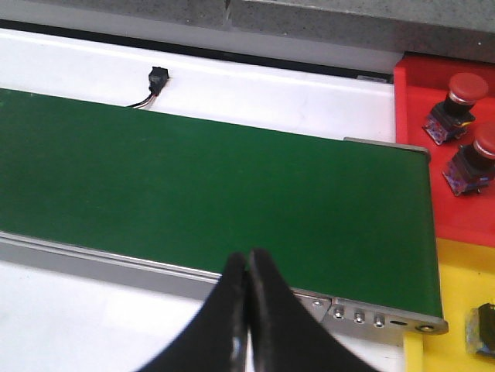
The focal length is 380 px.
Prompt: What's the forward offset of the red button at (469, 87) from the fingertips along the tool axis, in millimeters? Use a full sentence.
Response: In the gripper's forward direction, the gap from the tips to the red button at (469, 87) measures 291 millimeters.

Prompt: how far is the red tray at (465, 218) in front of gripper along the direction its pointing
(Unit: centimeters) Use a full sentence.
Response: Projected onto the approach axis, the distance from the fingertips to the red tray at (465, 218) comes to 24.2 centimeters.

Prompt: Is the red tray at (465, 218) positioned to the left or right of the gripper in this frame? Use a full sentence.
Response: Horizontally, the red tray at (465, 218) is offset from the gripper to the right.

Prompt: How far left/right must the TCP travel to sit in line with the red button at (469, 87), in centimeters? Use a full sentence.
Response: To be in line with the red button at (469, 87), the fingertips should slide 22.5 centimeters to the right.

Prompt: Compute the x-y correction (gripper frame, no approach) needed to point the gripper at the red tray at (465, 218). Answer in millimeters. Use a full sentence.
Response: The alignment correction needed for the red tray at (465, 218) in the gripper's frame is 218 millimeters to the right and 102 millimeters down.

